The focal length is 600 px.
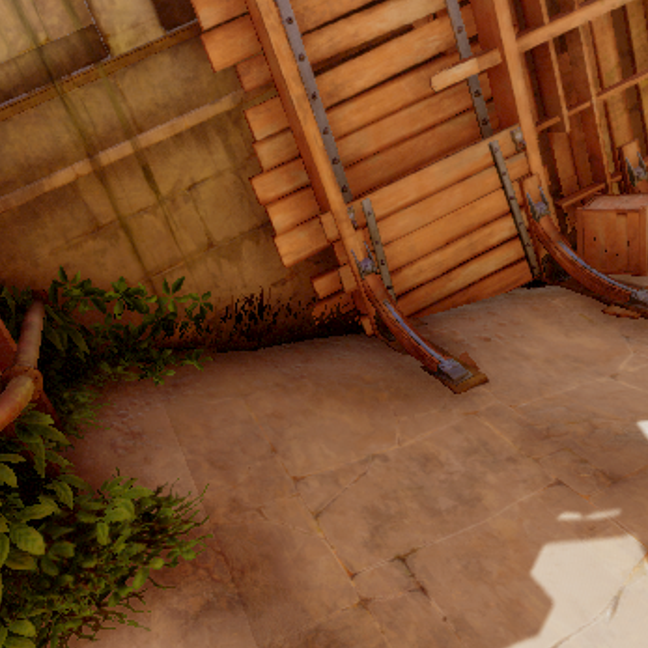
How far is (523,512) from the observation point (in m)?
3.86

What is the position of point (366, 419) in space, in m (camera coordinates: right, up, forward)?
(0.29, -0.72, 4.80)

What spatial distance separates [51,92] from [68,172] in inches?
26.4

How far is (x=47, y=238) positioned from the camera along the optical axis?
16.2 feet

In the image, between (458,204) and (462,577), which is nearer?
(462,577)

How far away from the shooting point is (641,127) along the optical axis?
23.3 ft

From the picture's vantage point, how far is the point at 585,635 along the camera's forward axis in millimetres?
3207

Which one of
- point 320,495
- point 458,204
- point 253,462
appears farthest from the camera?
point 458,204

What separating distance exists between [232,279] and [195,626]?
320 centimetres

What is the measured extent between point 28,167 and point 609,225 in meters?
5.36

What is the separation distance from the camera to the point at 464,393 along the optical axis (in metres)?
4.91

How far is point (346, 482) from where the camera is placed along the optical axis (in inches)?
167

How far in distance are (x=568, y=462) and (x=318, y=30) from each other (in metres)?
3.92

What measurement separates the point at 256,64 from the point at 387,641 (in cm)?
437

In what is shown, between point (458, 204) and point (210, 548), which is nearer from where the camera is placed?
point (210, 548)

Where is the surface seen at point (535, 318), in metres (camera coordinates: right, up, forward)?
(1.84, 0.07, 5.86)

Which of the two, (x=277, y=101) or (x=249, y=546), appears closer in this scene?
(x=249, y=546)

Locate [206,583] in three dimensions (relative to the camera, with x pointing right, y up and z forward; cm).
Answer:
(-73, -155, 362)

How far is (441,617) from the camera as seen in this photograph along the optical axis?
336 cm

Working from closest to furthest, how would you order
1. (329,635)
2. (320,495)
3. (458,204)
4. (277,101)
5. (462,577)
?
(329,635), (462,577), (320,495), (277,101), (458,204)

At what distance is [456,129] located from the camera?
19.8ft

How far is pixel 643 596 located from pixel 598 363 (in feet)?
7.10

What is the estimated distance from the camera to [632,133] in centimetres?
692
